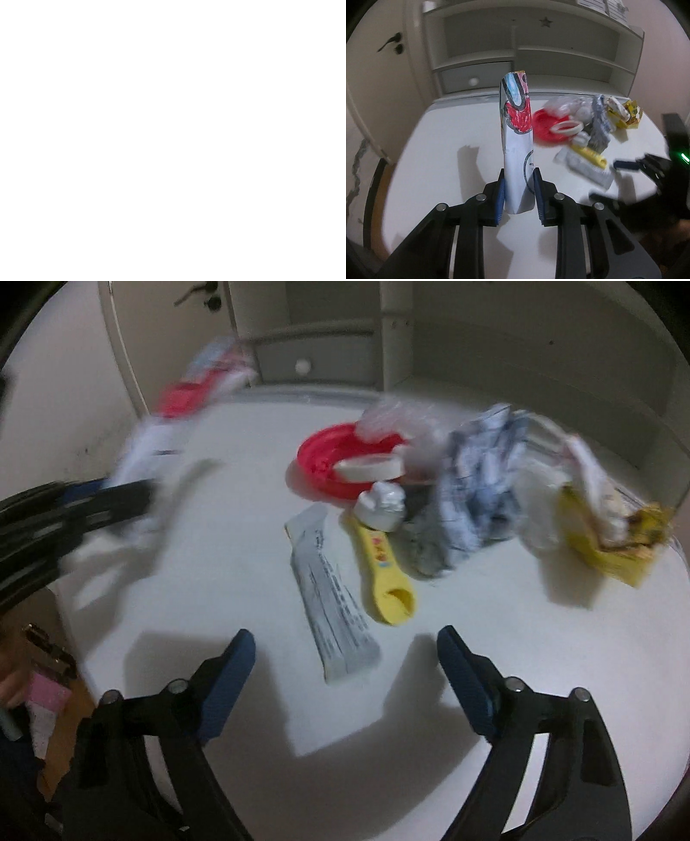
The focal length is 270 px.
<question>Check: the yellow scoop at 384,570 nearer than 18 cm to camera? True or false?</question>
<answer>True.</answer>
<question>How far off is the small white cap at 381,505 from the white printed sachet at 332,600? Report lengths in cm.</question>
<answer>6.3 cm.</answer>
<question>dist the red lid at 327,453 to the point at 214,687? Report lengths in cm.</question>
<answer>20.4 cm.</answer>
<question>Of the red lid at 327,453 and the white printed sachet at 332,600, which sits deeper in the scene?</question>
<answer>The red lid.</answer>
<question>Would the small white cap at 381,505 be more than 10 cm from the camera in this shot? True or false?</question>
<answer>True.</answer>
<question>Is it the case that the point at 369,667 is closer to the camera than the point at 217,682? True or false?</question>
<answer>False.</answer>
<question>I'd like the distance from the camera to the point at 320,483. Report lengths in cm.</question>
<answer>18.7 cm.</answer>
